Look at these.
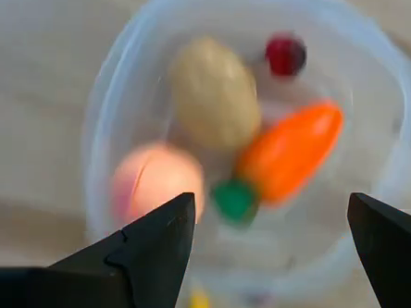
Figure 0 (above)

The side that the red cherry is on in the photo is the right.
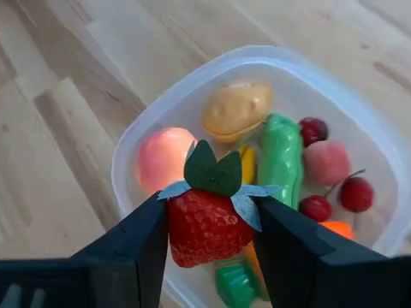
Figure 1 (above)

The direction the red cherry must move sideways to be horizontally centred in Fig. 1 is left.
